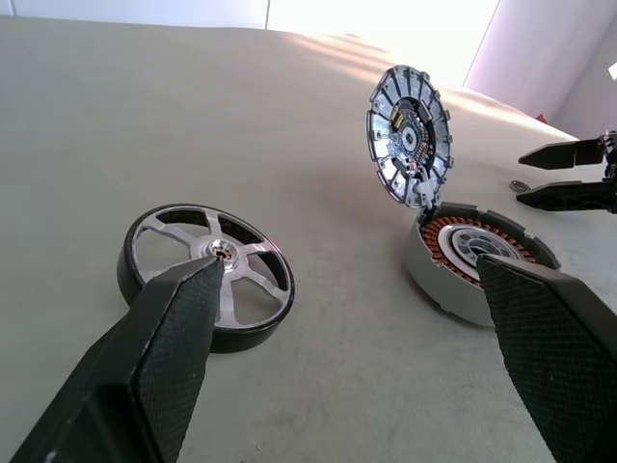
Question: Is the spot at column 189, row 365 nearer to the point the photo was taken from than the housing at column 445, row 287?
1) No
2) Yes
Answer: 2

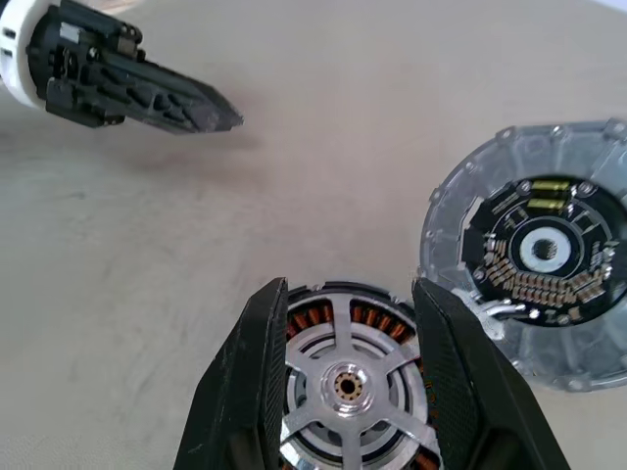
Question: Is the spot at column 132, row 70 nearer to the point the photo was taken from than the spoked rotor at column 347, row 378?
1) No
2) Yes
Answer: 1

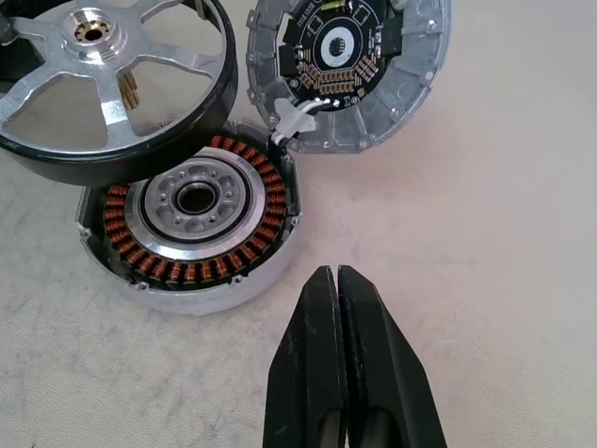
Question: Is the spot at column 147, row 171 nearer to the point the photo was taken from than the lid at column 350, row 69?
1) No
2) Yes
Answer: 2

